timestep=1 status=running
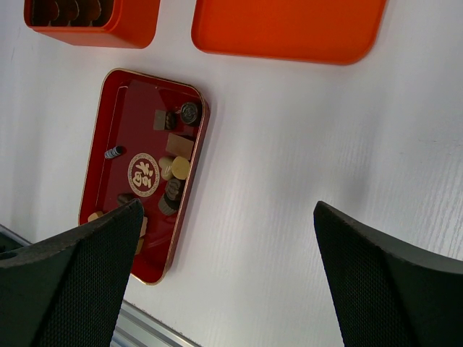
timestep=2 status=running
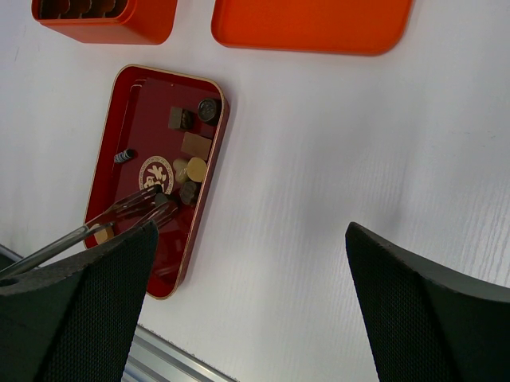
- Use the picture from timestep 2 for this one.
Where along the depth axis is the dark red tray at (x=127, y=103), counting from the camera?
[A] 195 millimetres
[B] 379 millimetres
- B
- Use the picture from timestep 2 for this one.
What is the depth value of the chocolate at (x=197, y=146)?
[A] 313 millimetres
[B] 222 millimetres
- A
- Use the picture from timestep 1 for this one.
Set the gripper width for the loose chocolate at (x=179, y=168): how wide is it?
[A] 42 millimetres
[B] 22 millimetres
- B
